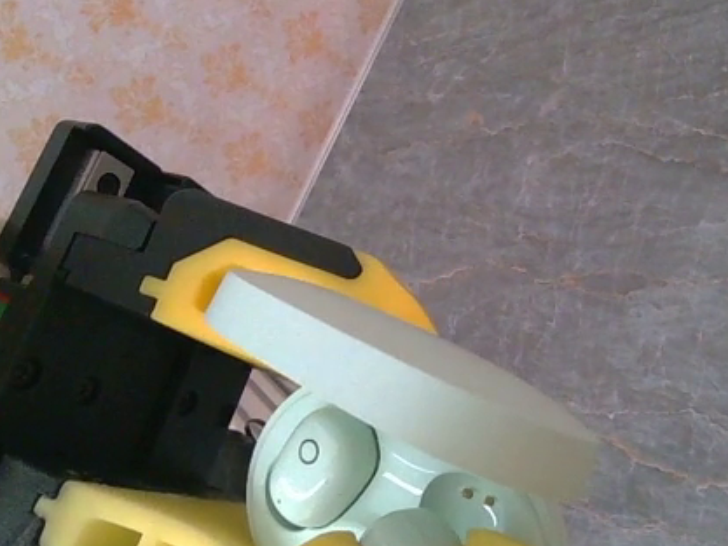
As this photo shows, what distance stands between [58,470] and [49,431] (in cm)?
1.5

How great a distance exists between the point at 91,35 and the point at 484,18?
35.0 cm

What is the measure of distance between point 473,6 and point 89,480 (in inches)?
22.75

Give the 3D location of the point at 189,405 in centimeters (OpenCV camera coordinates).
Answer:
(-4.3, 3.3, 17.2)

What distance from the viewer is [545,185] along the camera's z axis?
49.4 centimetres

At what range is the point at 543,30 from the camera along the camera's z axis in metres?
0.54

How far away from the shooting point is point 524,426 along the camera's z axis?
74 mm

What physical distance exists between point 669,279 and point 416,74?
33.4 centimetres

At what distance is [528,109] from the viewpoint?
52.9 cm

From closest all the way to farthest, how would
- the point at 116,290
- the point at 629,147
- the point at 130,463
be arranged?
1. the point at 116,290
2. the point at 130,463
3. the point at 629,147

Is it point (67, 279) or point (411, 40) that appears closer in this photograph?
point (67, 279)

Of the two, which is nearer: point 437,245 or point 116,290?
point 116,290

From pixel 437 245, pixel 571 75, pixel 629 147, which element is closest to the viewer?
pixel 629 147

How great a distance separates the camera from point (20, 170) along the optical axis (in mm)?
646

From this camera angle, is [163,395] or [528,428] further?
[163,395]

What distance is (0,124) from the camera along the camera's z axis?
2.053ft

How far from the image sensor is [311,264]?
0.13 m

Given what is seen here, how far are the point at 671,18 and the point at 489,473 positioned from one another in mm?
474

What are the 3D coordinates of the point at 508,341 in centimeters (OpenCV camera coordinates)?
(10.3, 4.8, 47.7)

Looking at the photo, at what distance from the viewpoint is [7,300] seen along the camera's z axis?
0.14 meters

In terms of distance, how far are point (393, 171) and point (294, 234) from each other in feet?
1.66

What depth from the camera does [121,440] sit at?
158 millimetres

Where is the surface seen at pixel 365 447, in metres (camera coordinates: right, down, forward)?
(0.000, 0.029, 0.110)
